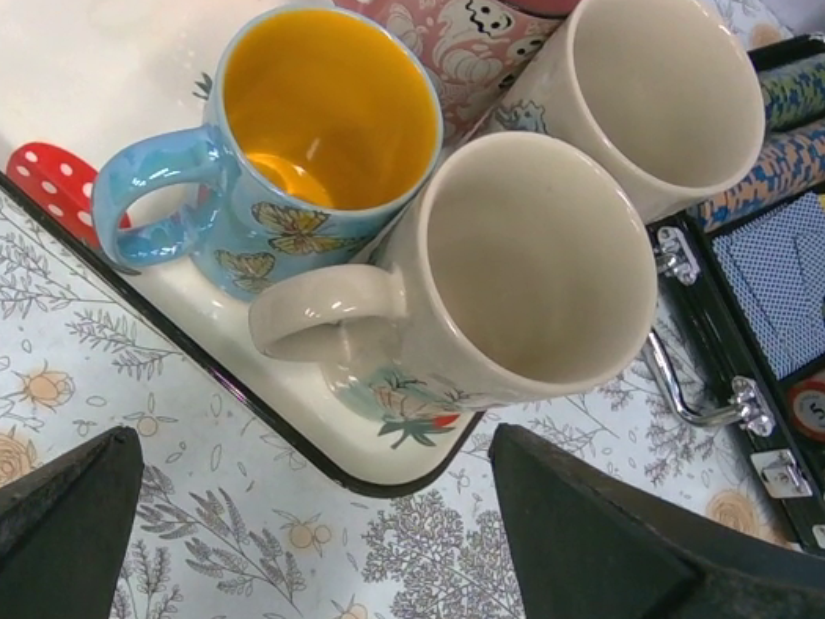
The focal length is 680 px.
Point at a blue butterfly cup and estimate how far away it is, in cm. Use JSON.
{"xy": [305, 161], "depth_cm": 34.0}
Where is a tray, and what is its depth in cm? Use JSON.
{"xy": [60, 63], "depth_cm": 33.3}
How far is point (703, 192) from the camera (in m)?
0.252
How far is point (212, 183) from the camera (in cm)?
24.7
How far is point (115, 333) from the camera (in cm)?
31.9
